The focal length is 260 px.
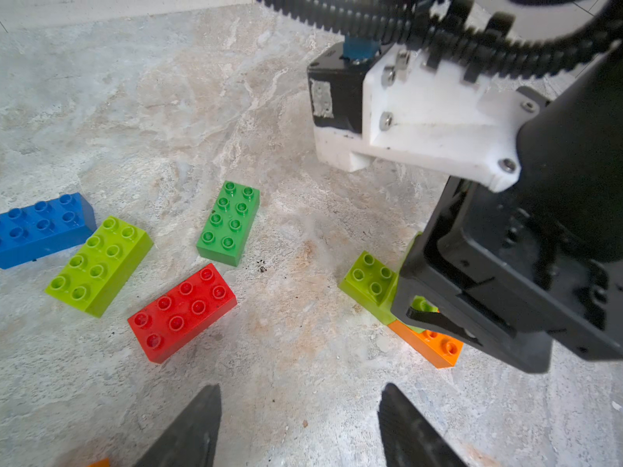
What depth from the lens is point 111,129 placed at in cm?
25.4

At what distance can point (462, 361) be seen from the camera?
19.8cm

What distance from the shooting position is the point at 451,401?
0.184 meters

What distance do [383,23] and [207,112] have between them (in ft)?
0.819

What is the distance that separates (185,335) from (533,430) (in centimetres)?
24.8

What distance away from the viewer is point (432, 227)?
121 millimetres

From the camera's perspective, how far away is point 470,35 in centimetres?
8.7

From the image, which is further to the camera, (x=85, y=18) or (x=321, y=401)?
(x=85, y=18)

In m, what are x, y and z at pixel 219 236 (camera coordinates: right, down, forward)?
(-0.071, 0.003, 0.197)

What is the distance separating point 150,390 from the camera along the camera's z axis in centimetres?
15.9

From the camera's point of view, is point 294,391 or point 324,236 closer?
point 294,391

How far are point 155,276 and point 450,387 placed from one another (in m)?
0.231

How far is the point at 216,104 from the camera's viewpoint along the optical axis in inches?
11.54

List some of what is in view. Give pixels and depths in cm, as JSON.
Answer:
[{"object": "orange brick", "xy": [437, 346], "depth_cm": 18.3}]

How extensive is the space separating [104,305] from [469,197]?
0.225 m

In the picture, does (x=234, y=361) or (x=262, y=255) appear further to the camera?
(x=262, y=255)

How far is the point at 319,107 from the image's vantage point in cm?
11.8

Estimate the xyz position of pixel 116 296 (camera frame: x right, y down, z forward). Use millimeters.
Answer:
(-142, 43, 182)
